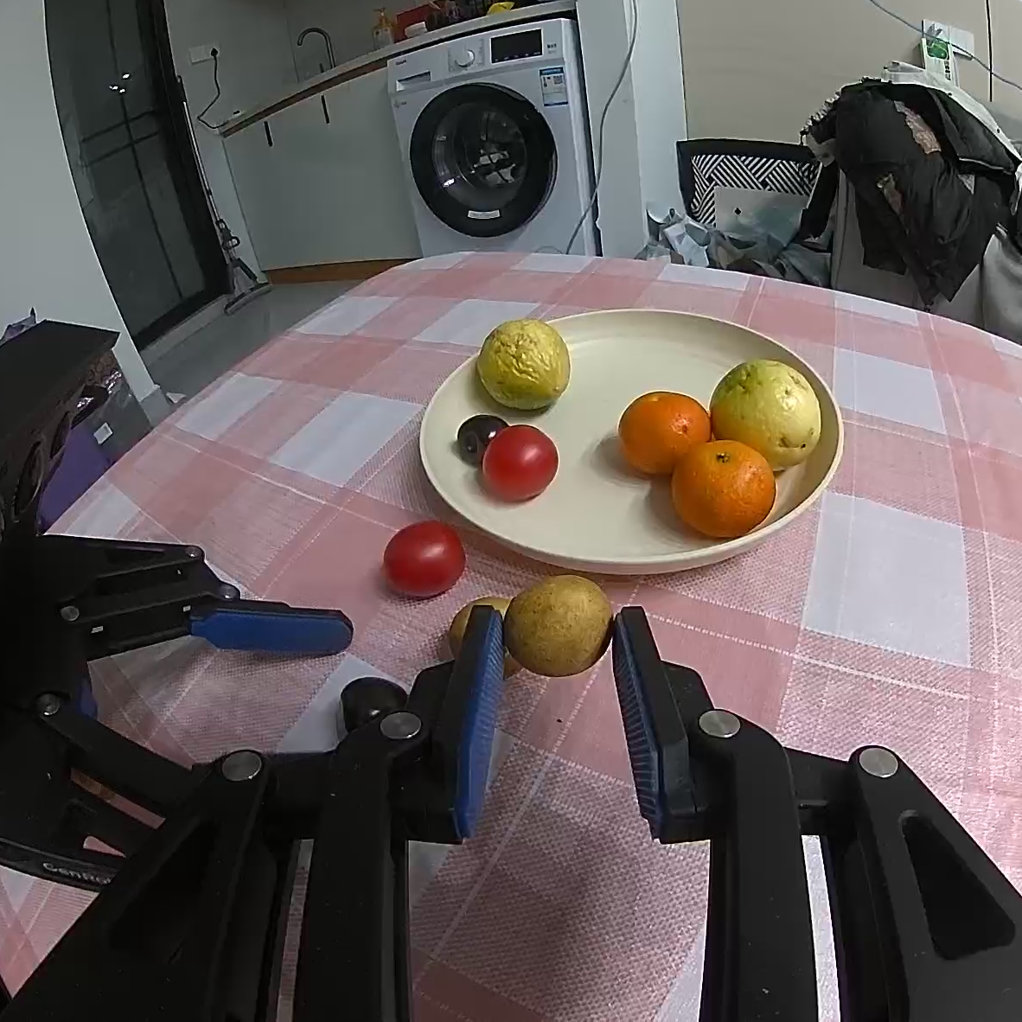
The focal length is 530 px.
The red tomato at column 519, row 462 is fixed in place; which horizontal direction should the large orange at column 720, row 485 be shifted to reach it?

left

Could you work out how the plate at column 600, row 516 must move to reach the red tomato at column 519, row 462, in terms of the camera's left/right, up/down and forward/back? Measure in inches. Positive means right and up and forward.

-1.4, 0.9, -0.1

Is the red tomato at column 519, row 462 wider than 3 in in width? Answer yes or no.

No.

